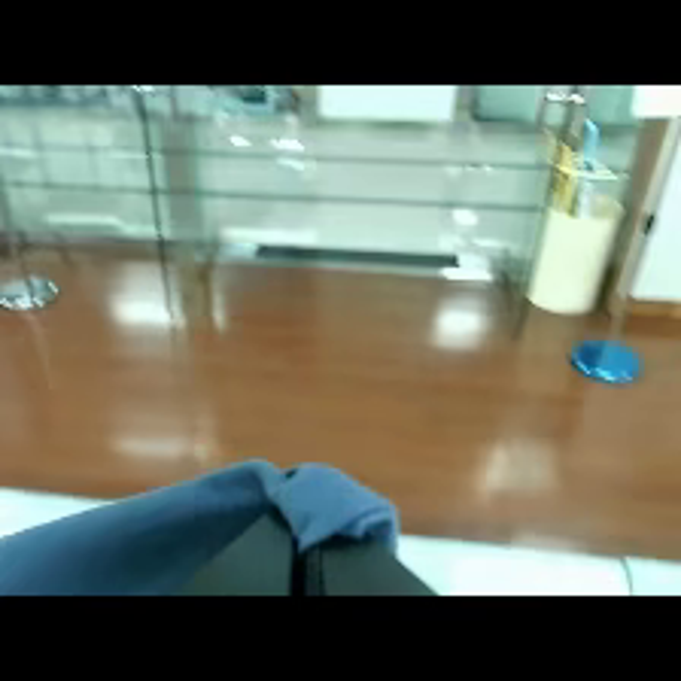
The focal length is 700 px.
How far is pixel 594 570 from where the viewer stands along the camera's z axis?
91.1 centimetres

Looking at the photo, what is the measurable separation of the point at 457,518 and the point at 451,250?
0.924 m

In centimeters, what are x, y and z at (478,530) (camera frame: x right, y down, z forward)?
(25.6, 21.3, 97.3)

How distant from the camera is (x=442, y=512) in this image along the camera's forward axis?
1003mm

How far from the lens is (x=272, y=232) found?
1.761 m

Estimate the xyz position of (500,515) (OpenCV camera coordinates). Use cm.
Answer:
(29.3, 19.6, 99.8)

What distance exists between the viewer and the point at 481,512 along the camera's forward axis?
100.3 cm

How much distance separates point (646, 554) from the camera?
0.940 meters

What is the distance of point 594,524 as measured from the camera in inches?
38.74

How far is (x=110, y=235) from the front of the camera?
181.5 centimetres

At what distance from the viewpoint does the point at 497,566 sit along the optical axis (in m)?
0.912

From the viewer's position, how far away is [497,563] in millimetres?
915

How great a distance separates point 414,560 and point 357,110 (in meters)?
1.076

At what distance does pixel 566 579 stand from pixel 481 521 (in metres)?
0.136

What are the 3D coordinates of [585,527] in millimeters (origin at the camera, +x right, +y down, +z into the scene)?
(405, 209, 977)
